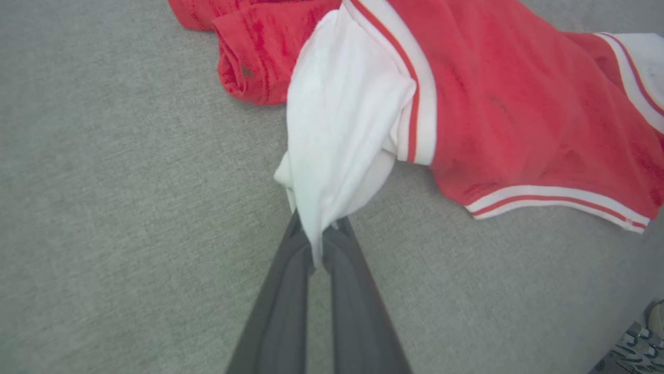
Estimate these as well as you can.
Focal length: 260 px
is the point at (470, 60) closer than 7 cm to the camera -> no
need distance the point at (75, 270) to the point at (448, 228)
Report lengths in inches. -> 8.2 in
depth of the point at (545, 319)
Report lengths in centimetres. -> 16.8 cm
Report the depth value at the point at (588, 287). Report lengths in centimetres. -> 18.0 cm
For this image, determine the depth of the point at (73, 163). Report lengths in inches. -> 5.4 in
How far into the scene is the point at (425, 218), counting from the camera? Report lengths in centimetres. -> 16.2 cm
